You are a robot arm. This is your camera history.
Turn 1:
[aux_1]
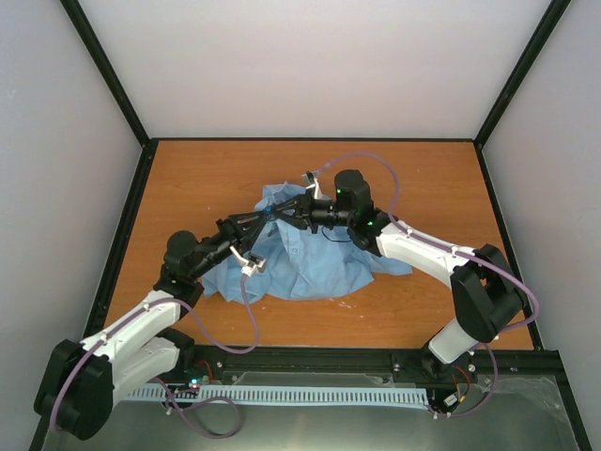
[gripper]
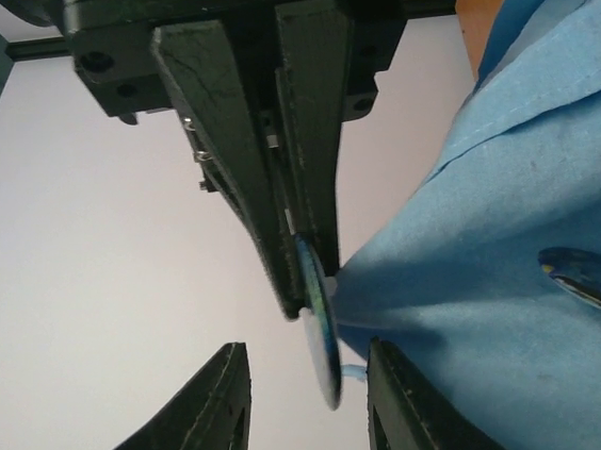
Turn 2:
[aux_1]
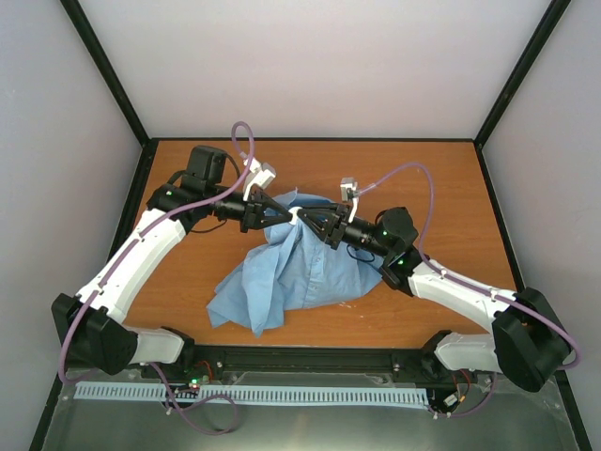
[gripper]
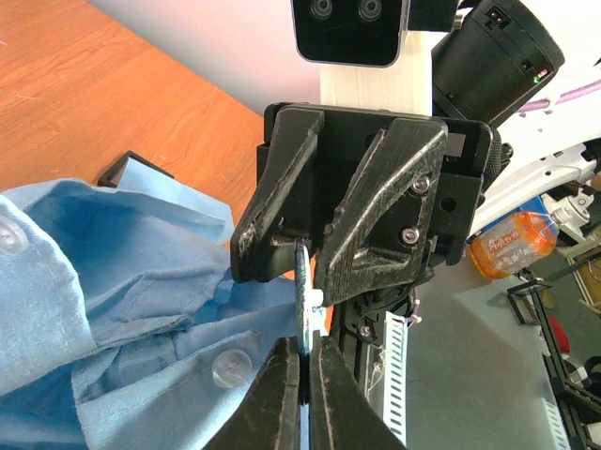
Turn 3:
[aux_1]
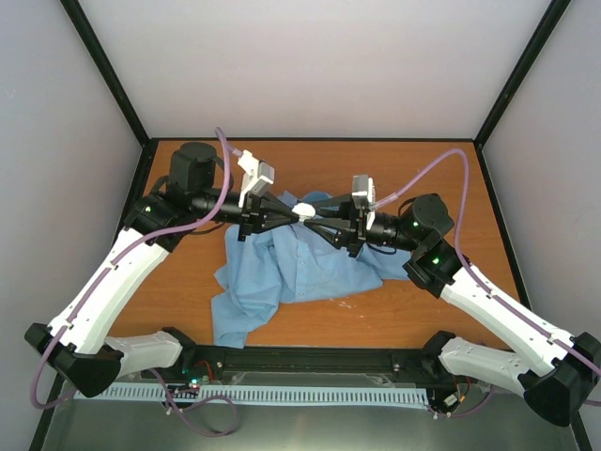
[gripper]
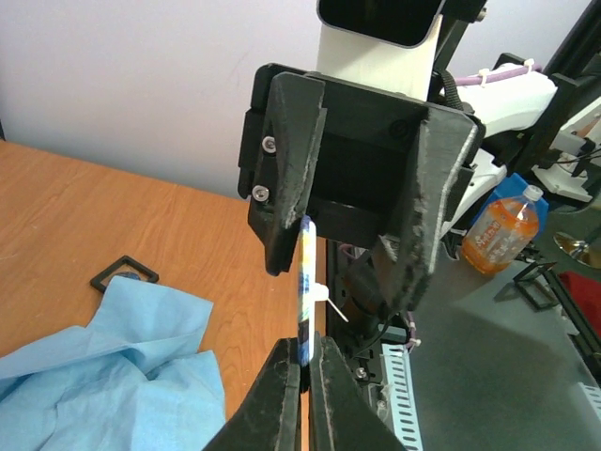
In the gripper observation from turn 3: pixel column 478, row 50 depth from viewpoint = 0.635m
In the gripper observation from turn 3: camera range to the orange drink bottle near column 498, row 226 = 0.749m
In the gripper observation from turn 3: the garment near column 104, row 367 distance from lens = 0.398m
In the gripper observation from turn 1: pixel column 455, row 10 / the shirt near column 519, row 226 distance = 0.808m
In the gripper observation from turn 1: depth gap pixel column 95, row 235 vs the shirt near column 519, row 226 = 0.587m
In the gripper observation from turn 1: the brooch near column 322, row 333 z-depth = 0.090m
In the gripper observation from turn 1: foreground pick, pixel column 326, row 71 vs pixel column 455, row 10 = pixel column 326, row 71
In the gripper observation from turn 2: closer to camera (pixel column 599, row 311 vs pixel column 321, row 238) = pixel column 321, row 238
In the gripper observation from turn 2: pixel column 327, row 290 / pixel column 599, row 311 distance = 4.189m
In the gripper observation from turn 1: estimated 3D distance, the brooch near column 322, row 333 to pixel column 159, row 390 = 0.572m
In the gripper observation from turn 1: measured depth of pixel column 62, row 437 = 0.574m
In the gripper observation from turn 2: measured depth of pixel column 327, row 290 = 0.097m
